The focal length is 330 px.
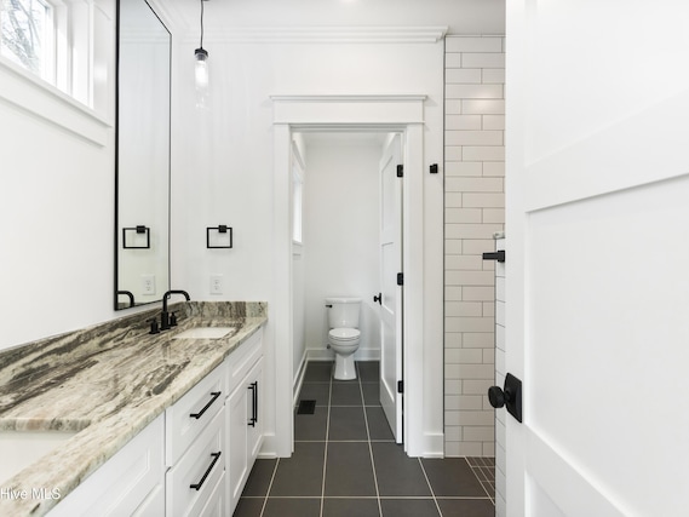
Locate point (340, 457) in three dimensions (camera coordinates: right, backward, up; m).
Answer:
(-0.02, -2.07, -1.25)

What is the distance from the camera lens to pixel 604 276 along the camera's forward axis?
456mm

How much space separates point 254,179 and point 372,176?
2.12m

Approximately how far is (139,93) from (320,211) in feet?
7.81

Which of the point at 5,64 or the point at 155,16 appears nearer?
the point at 5,64

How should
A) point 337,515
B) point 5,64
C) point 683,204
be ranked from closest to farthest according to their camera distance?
point 683,204, point 5,64, point 337,515

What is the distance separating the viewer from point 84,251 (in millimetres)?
1363

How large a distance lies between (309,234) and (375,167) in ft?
3.74

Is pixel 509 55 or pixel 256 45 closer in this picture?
pixel 509 55

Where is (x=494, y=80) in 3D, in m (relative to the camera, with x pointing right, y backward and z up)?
(0.97, -2.14, 1.15)

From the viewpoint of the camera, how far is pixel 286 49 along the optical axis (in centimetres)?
212

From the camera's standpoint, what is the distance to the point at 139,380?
105cm

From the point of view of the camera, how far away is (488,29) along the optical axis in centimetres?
210

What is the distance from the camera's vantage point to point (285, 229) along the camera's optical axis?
83.6 inches

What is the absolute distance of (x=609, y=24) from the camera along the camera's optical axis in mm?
460

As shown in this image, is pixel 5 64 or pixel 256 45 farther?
pixel 256 45

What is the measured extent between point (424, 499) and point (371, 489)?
0.28 meters

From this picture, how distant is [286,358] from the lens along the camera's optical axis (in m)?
2.12

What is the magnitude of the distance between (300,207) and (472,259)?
2.01m

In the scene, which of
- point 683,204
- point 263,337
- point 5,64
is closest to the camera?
point 683,204

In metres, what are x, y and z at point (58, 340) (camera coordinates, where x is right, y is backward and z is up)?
(-1.06, -1.20, -0.31)

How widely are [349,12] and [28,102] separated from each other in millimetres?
1735

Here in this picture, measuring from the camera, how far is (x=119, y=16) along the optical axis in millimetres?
1587
